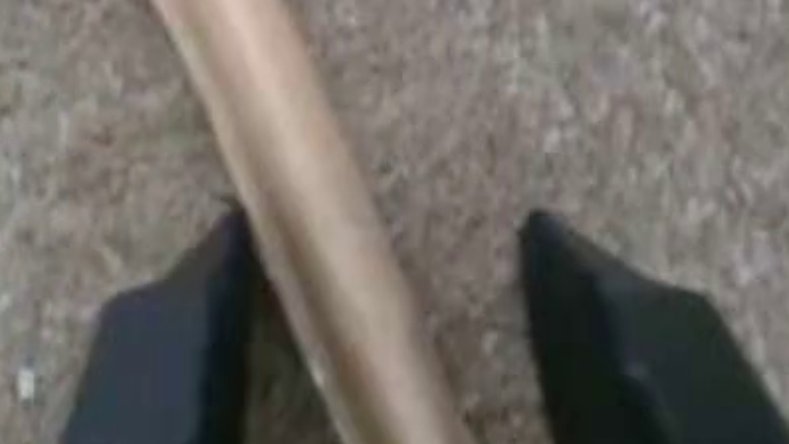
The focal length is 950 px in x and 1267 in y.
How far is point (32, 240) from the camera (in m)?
0.136
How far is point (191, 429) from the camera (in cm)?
8.7
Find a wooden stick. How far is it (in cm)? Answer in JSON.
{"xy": [288, 179], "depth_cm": 12.0}
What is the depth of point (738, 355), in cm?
9.1
